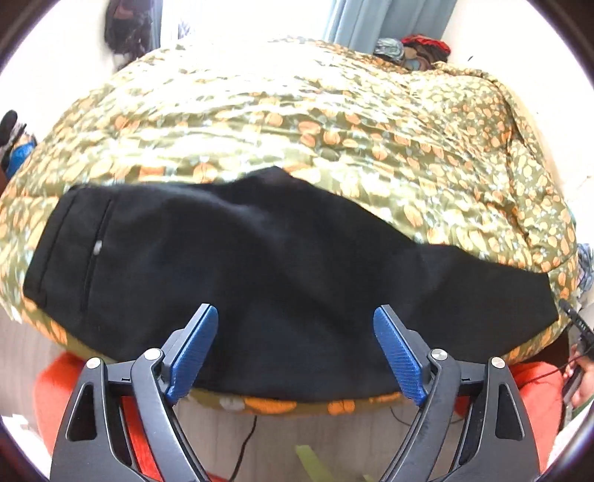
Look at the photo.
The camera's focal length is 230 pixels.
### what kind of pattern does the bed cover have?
it has a busy print of orange and pale rounded, leaf-like shapes on green.

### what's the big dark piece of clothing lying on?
it's lying on a bed with a patterned cover.

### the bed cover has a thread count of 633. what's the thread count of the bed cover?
633

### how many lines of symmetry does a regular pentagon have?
a regular pentagon has five lines of symmetry.

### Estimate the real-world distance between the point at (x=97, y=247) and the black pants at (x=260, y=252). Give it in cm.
17.4

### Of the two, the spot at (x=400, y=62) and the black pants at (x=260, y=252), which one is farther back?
spot at (x=400, y=62)

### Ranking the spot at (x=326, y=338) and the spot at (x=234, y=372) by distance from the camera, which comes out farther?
spot at (x=326, y=338)

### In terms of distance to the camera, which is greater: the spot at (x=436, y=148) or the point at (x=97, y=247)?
spot at (x=436, y=148)

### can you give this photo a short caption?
gripper reaching toward black clothing on a bed

